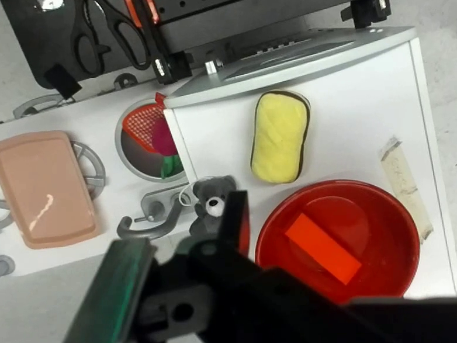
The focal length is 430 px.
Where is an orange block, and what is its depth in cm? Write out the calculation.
Location: (324, 247)
Endpoints: (314, 260), (333, 238)
Span in pixels = √((333 - 314)² + (260 - 238)²) = 29 px
True span ≈ 3.0 cm
Depth = focal length · true span / span in pixels = 430 · 3.0 / 29 = 44.5 cm
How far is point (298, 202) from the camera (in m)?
0.415
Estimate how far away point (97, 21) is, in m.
0.508
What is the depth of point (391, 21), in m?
1.230
